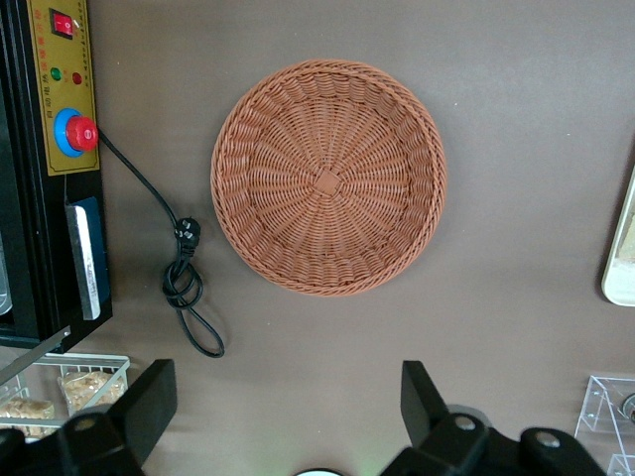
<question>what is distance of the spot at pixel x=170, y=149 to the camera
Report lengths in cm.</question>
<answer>About 53.3 centimetres</answer>
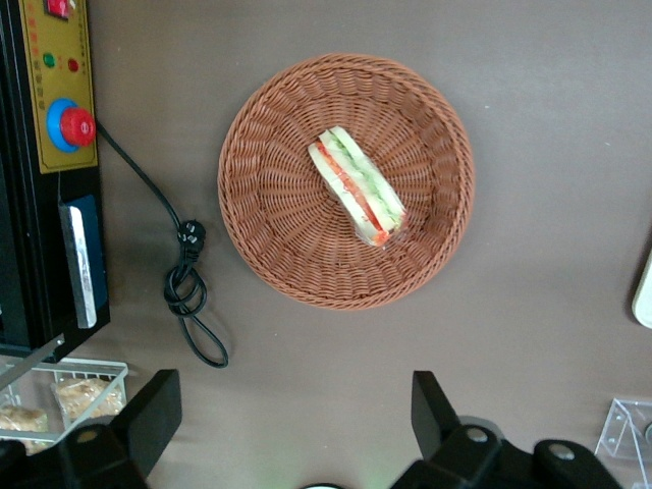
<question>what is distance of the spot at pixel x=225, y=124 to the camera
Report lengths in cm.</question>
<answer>About 49.3 centimetres</answer>
